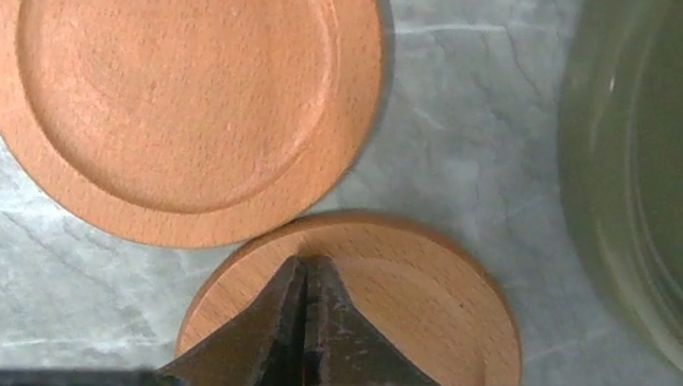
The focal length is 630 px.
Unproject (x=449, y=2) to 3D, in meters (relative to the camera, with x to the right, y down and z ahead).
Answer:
(0.025, -0.044, 0.144)

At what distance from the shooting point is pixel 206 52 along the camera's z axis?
0.14 metres

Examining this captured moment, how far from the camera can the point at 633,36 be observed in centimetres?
13.6

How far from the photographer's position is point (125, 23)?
0.448 ft

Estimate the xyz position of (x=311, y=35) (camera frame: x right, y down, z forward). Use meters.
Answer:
(-0.007, -0.035, 0.140)

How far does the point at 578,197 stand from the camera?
0.15 metres

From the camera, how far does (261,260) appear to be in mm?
151

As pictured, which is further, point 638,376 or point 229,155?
point 638,376

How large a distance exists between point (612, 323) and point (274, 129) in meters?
0.10

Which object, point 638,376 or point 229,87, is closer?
point 229,87

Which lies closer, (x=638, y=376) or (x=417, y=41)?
(x=417, y=41)

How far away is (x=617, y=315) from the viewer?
163 millimetres

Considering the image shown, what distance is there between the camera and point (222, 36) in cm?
13.9

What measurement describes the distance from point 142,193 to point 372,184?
5.5 centimetres

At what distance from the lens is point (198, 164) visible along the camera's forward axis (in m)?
0.14

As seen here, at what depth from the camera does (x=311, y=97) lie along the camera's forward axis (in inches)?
5.63

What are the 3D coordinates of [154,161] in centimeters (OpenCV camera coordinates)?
(-4.3, -0.7, 14.4)

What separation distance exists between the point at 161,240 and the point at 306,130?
0.04 meters

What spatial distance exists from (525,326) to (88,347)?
0.12 m

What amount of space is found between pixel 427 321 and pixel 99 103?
9.5 centimetres
